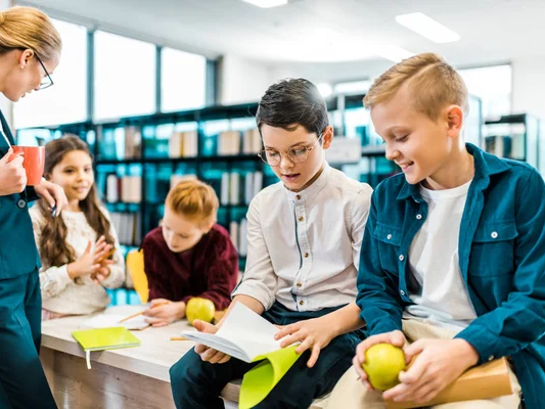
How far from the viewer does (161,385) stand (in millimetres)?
1769

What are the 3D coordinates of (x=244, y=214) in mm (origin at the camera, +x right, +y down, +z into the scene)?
(-267, 94, 5459)

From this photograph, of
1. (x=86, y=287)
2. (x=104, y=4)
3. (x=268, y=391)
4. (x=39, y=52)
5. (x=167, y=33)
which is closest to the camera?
(x=268, y=391)

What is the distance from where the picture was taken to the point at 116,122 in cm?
612

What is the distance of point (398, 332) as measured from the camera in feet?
3.87

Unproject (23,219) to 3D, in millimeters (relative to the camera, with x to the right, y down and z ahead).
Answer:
(-775, 46, 1759)

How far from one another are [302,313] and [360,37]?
699cm

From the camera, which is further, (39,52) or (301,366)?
(39,52)

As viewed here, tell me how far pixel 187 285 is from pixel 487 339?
1439 mm

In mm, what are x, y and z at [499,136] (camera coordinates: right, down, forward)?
(2086, -625, 5167)

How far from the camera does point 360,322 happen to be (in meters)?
1.47

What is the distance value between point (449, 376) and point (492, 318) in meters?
0.16

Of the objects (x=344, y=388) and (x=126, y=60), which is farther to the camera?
(x=126, y=60)

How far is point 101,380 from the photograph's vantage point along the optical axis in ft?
6.39

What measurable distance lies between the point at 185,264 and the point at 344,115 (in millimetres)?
2601

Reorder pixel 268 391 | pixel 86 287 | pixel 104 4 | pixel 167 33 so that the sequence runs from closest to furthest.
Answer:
1. pixel 268 391
2. pixel 86 287
3. pixel 104 4
4. pixel 167 33

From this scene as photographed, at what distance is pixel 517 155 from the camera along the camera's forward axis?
502 centimetres

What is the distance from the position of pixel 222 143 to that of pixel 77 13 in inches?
120

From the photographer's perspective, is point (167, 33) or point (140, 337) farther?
point (167, 33)

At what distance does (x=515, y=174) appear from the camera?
1.27m

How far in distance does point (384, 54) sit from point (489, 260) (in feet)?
27.0

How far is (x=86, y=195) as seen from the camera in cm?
241

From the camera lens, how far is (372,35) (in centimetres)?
784
